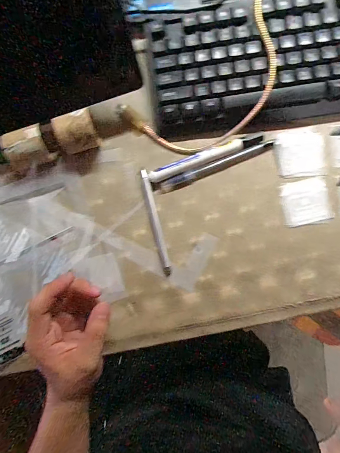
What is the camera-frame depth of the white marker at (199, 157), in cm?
32.8
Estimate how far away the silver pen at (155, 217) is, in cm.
32.9
